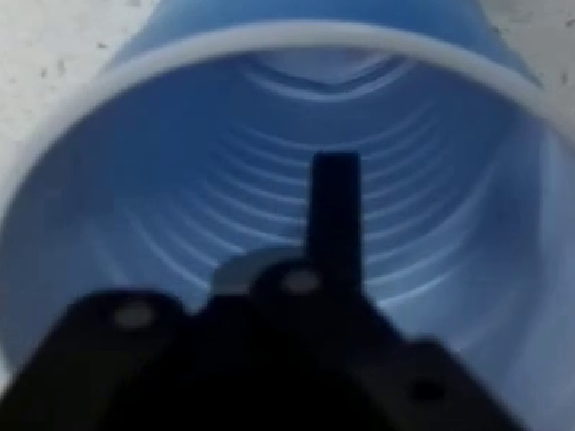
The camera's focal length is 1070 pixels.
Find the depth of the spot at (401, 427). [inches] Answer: approximately 3.6 inches
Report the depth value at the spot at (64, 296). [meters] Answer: approximately 0.159 meters
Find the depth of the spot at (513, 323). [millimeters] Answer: approximately 177 millimeters
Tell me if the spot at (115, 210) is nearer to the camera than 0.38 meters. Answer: yep
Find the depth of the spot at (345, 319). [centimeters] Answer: approximately 11.7 centimeters
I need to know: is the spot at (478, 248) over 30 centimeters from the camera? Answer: nope
